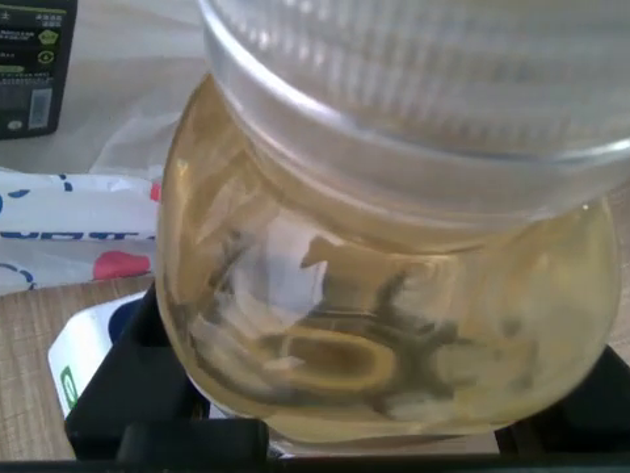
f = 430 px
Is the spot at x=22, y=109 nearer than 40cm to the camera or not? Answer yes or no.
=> Yes
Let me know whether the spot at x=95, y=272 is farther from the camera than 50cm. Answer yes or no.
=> No
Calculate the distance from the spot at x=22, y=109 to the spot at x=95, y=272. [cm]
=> 10.7
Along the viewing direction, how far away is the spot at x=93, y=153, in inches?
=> 10.4
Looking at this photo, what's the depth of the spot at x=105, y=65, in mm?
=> 272
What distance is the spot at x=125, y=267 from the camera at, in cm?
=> 21.1
